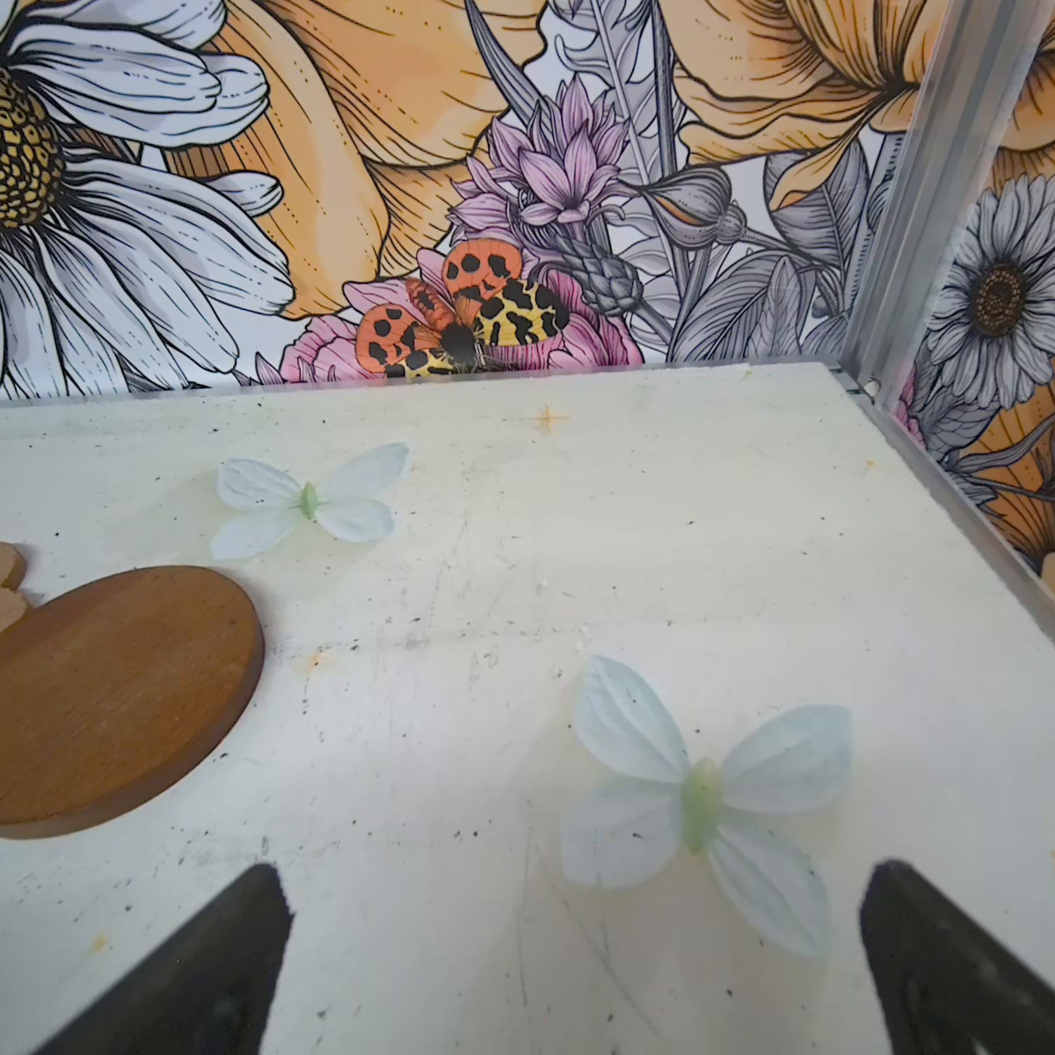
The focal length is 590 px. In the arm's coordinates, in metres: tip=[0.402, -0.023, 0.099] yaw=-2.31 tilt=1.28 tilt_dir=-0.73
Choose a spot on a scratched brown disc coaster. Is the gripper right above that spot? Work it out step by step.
Scratched brown disc coaster: pixel (96, 701)
Spot straight below the gripper: (573, 1031)
Error right in the picture ≈ -0.174 m
Error up in the picture ≈ 0.090 m
Picture right, in the arm's axes = (cos(yaw), sin(yaw)) = (cos(-2.31), sin(-2.31)) = (-0.674, -0.739)
Picture up, in the arm's axes = (-sin(yaw), cos(yaw)) = (0.739, -0.674)
Move = error right × picture right + error up × picture up = -0.174 × (-0.674, -0.739) + 0.090 × (0.739, -0.674) = (0.184, 0.068) m
Goal = tip + move = (0.402, -0.023) + (0.184, 0.068) = (0.586, 0.045) m
Length of the move = √(0.184² + 0.068²) = 0.196 m
Lined up (within 0.02 m)? 0.196 ≥ 0.02, so no
